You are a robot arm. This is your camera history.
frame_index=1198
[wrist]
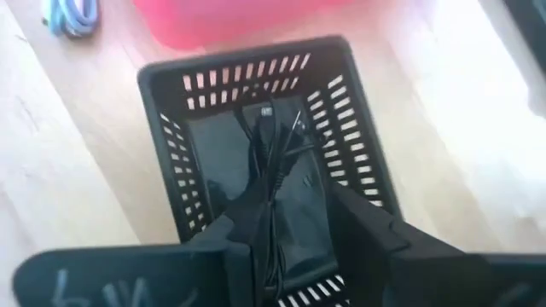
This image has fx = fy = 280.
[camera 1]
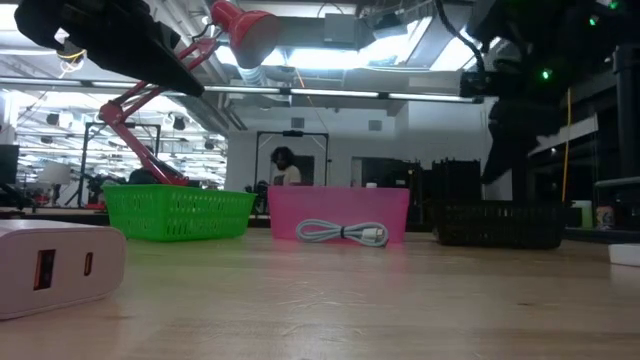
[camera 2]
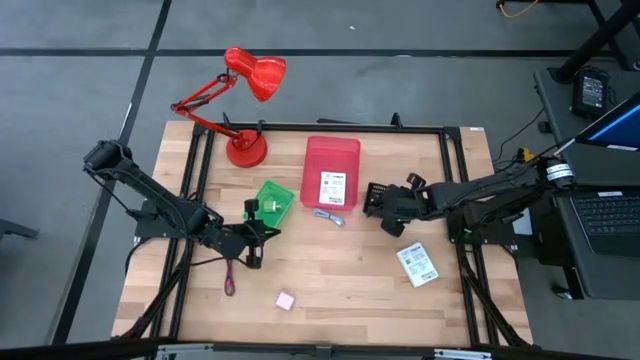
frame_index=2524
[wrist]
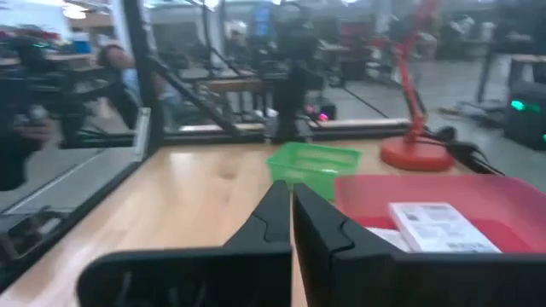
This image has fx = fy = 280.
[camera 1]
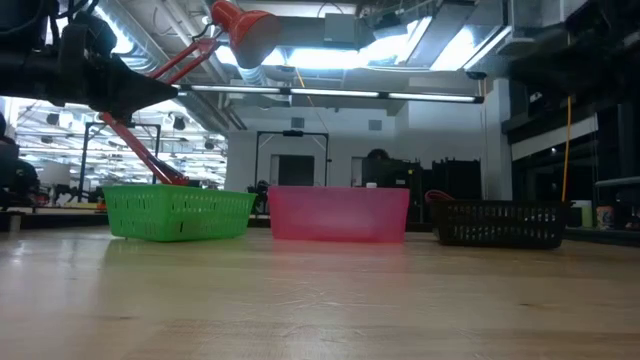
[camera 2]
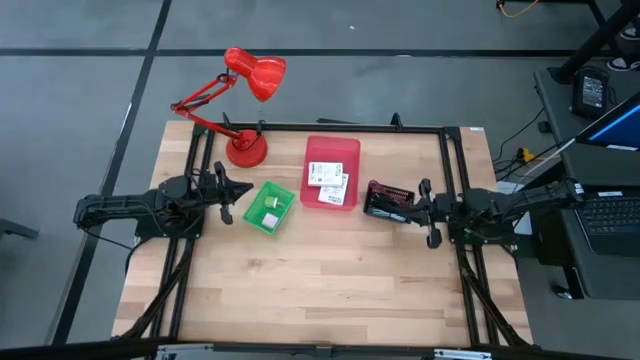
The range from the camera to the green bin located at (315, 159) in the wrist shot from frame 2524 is 56 cm.
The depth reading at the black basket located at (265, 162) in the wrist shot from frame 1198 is 18 cm.
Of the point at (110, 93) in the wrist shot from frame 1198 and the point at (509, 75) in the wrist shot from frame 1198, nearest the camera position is the point at (110, 93) in the wrist shot from frame 1198.
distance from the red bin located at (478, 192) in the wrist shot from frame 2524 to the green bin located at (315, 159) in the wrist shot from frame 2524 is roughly 27 cm
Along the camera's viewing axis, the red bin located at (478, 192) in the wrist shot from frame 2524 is 39 cm out.
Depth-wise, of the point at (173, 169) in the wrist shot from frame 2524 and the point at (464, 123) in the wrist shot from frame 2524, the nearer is the point at (173, 169) in the wrist shot from frame 2524.
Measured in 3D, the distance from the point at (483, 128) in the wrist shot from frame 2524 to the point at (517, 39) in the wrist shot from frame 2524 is 106 cm.
